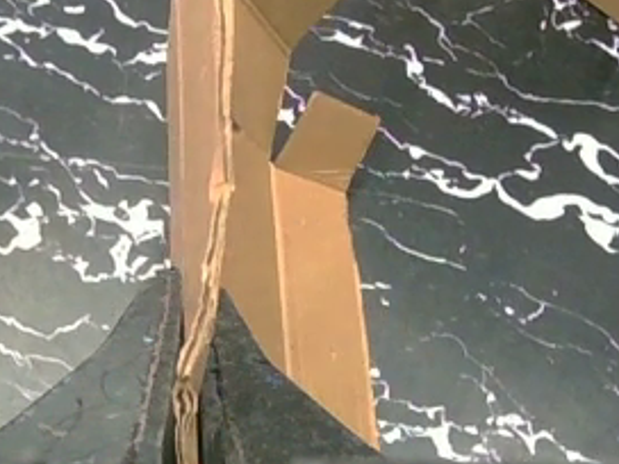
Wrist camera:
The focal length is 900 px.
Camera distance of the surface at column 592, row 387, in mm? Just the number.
415
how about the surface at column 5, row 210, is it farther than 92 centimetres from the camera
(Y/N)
N
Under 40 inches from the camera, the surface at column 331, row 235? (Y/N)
Y
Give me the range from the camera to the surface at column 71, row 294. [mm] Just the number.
395
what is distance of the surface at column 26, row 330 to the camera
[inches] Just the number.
15.1
